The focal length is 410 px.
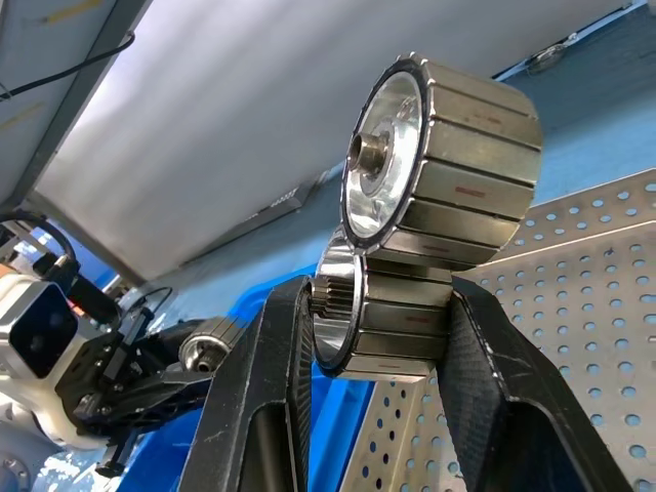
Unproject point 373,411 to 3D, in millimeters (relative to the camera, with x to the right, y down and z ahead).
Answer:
(30, 98, 242)

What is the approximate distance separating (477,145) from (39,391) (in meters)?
0.241

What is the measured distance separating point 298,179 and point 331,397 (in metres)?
0.628

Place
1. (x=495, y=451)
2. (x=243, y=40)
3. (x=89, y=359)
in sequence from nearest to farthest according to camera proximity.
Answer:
(x=495, y=451), (x=89, y=359), (x=243, y=40)

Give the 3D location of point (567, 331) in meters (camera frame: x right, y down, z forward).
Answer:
(0.141, 0.048, 0.233)

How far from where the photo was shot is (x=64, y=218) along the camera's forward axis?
3.700 feet

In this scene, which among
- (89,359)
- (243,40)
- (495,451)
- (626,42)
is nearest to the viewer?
(495,451)

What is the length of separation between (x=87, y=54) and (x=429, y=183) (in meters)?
0.593

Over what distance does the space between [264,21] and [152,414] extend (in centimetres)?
61.3

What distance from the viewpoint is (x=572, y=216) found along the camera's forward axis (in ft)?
0.947

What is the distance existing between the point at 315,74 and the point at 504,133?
667 mm

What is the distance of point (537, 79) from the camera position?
0.514 metres

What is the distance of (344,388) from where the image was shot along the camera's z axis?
24.4cm

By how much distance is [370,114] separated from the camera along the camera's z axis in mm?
92

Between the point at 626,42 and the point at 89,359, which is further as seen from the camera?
the point at 626,42

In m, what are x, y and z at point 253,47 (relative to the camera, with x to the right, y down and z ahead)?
(-0.115, -0.331, 0.667)

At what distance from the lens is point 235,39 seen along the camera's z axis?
26.11 inches

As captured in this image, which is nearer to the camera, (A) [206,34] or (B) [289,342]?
(B) [289,342]

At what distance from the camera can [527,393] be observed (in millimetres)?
60

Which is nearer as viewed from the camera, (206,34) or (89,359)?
(89,359)

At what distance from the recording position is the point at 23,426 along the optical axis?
0.780 ft

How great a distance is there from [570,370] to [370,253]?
7.84 inches

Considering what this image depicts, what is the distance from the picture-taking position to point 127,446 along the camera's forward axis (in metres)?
0.226
